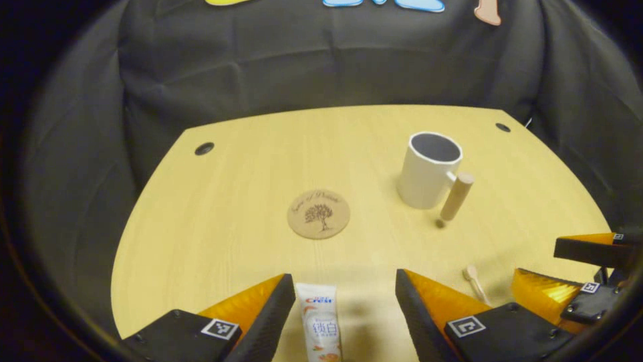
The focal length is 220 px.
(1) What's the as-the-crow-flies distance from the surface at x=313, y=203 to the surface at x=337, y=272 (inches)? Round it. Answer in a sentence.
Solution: The direct distance between the surface at x=313, y=203 and the surface at x=337, y=272 works out to 5 in.
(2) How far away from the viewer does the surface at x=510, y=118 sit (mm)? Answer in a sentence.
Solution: From where the picture was taken, the surface at x=510, y=118 is about 582 mm away.
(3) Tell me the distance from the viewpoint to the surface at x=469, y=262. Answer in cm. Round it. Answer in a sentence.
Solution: In this image, the depth of the surface at x=469, y=262 is roughly 23 cm.
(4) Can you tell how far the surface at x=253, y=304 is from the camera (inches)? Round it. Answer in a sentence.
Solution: The camera sees the surface at x=253, y=304 at a depth of 4 in.
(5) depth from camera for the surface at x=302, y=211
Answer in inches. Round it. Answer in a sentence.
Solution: The surface at x=302, y=211 appears at a camera distance of 13 in.
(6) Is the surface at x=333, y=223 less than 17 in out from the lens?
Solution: Yes
